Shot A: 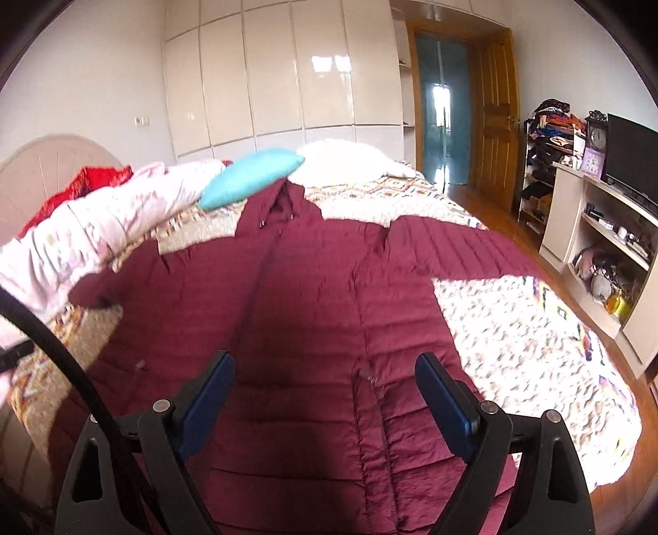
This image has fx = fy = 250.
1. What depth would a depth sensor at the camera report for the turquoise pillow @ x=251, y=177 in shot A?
85.3 cm
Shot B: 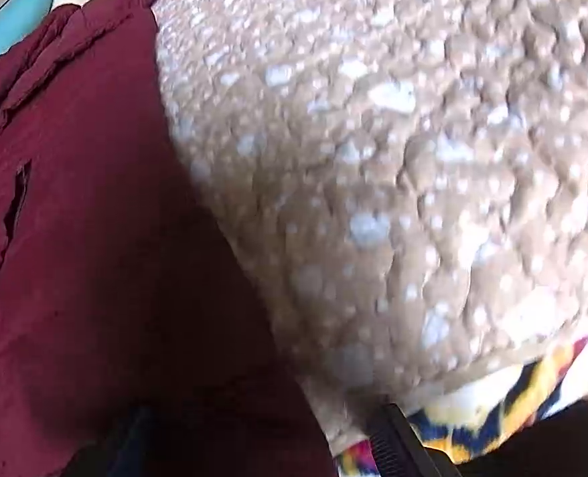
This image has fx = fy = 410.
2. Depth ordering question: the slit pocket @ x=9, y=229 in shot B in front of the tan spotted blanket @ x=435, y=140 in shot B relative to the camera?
no
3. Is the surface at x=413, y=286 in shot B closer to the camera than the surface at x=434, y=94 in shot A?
yes
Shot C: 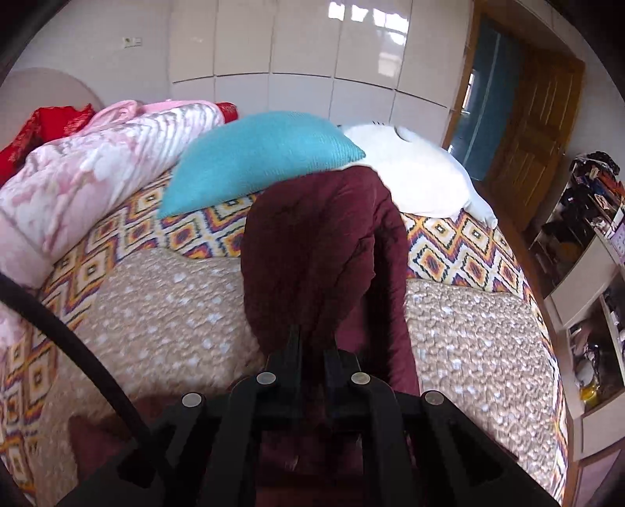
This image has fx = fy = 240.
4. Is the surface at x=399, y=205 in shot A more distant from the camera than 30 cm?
yes
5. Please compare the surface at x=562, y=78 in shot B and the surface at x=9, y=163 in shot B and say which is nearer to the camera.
the surface at x=562, y=78 in shot B
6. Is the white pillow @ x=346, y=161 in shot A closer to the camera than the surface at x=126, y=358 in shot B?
no
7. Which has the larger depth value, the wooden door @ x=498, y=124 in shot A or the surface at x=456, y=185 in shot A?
the surface at x=456, y=185 in shot A
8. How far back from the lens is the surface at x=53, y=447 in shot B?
11.9 cm
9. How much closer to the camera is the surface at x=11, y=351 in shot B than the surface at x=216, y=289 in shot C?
19.1 cm
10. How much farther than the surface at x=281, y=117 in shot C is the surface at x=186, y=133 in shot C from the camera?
12.3 cm
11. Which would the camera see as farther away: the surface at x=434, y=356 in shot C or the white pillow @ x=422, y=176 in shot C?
the white pillow @ x=422, y=176 in shot C
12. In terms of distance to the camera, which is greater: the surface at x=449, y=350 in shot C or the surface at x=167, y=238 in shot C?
the surface at x=167, y=238 in shot C
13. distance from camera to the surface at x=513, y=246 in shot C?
146.8 cm
